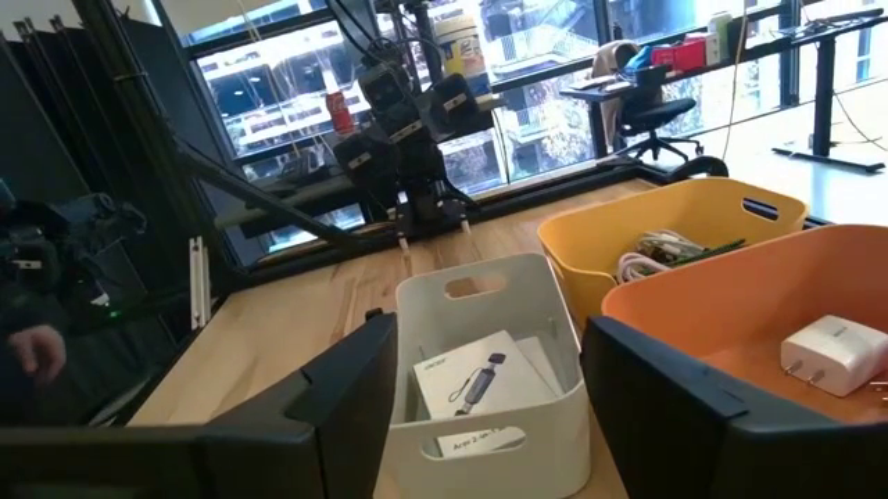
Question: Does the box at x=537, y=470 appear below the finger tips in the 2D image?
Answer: Yes.

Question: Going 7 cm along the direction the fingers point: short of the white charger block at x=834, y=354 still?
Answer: Yes.

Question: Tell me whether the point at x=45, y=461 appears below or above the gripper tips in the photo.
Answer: The point at x=45, y=461 appears below the gripper tips in the photo.

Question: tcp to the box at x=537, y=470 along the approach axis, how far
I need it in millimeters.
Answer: About 101 mm, forward only.

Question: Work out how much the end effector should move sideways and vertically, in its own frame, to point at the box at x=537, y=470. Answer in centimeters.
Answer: Go 3.8 cm right and 15.1 cm down.

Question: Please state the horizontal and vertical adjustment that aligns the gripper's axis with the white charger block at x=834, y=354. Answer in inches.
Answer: You'd move 9.0 in right and 4.0 in down.

